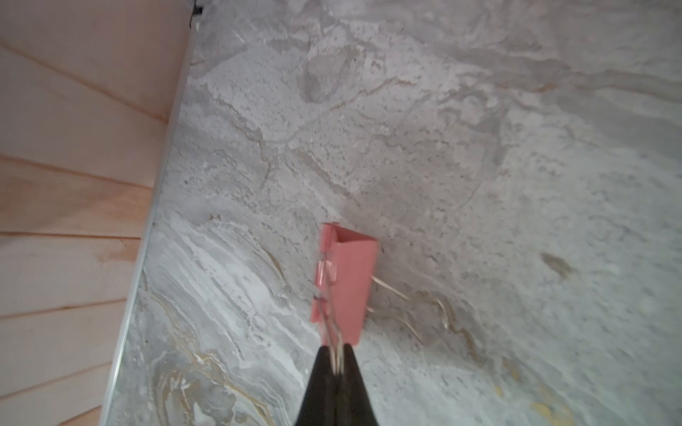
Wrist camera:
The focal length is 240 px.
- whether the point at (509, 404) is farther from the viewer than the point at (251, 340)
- no
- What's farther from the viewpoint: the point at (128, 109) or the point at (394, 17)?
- the point at (128, 109)
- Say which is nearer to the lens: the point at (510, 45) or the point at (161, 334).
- the point at (510, 45)
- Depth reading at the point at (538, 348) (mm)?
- roughly 92 mm
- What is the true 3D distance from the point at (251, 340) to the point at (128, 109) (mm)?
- roughly 244 mm
